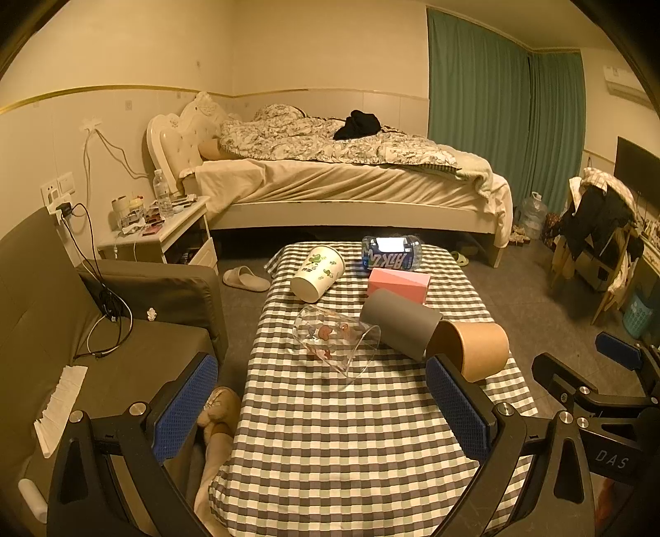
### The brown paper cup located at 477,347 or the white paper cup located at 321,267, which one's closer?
brown paper cup

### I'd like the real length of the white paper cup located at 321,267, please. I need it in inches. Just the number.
4

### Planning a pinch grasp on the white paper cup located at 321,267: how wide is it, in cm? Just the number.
6

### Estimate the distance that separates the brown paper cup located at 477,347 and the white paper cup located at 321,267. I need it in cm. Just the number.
26

